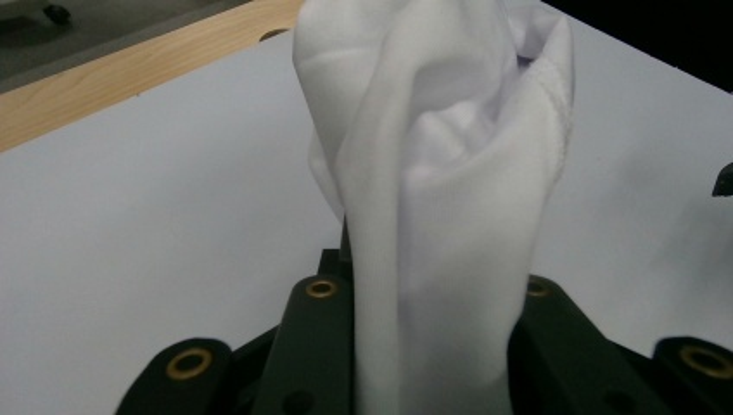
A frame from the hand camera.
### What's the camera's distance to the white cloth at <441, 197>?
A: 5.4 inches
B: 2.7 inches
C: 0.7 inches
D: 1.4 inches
B

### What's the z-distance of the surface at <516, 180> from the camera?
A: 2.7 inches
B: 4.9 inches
A

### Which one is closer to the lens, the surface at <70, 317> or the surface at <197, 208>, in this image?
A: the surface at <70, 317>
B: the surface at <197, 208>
A

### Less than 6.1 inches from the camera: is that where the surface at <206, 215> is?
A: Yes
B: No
B

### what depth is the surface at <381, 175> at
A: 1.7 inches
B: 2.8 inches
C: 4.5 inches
B

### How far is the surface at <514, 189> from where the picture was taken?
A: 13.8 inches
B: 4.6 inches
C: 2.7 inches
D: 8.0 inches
C

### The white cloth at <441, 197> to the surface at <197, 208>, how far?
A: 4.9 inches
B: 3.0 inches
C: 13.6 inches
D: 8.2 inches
D

